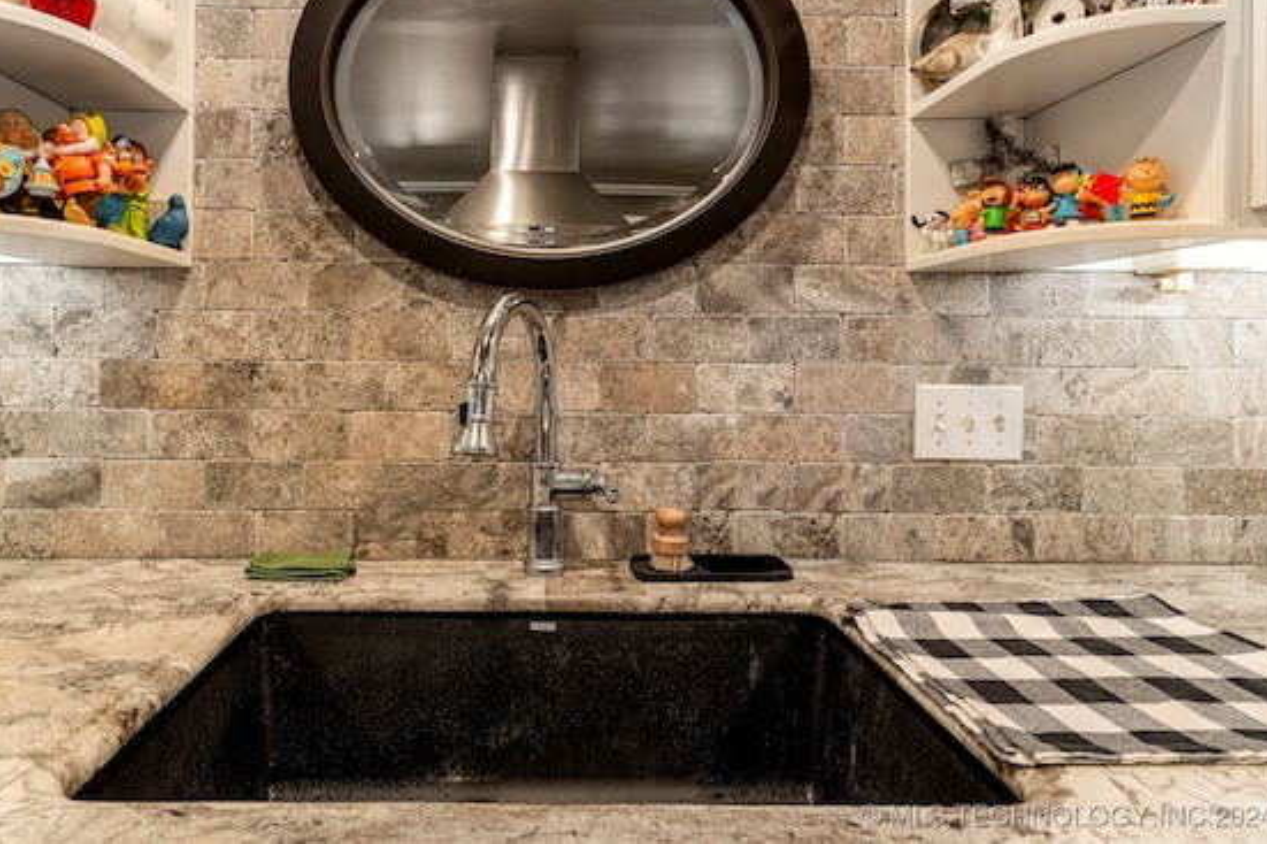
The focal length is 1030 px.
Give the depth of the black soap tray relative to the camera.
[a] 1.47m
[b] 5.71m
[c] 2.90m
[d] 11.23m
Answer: a
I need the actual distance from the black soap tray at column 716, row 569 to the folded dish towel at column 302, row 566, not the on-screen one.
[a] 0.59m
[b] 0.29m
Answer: a
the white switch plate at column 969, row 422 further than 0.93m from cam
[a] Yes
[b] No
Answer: a
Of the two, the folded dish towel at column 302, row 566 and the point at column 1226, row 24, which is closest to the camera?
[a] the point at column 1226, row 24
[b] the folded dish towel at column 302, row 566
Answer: a
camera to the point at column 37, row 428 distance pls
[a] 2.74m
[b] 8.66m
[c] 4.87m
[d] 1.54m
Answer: d
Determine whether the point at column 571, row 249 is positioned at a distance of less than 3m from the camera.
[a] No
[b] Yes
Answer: b
